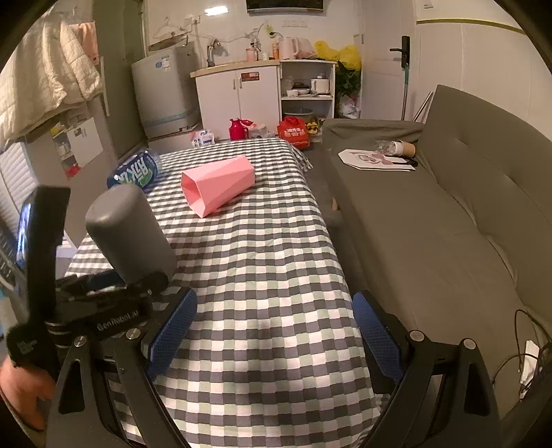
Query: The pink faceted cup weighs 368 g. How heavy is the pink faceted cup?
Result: 368 g
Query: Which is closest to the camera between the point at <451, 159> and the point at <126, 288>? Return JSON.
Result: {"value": "point at <126, 288>"}
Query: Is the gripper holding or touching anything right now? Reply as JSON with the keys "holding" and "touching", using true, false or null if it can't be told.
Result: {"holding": false, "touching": null}
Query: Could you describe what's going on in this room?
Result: A table with a black-and-white checked cloth fills the middle of the view, with a pink faceted cup, a grey cup and a blue container toward its left side. A long grey-brown sofa runs along the right, and white cabinets, a small fridge and shelves stand at the back. Part of a black device and a person's hand show at the left edge, with two blue-tipped gripper fingers in front.
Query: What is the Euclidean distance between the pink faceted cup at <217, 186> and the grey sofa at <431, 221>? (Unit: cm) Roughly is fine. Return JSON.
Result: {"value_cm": 64}
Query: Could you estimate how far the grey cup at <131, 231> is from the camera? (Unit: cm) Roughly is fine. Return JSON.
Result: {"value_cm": 15}
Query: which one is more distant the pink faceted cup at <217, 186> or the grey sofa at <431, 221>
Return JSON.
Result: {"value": "grey sofa"}
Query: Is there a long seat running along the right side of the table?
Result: Yes, a long cushioned seat runs along the right side of the table.
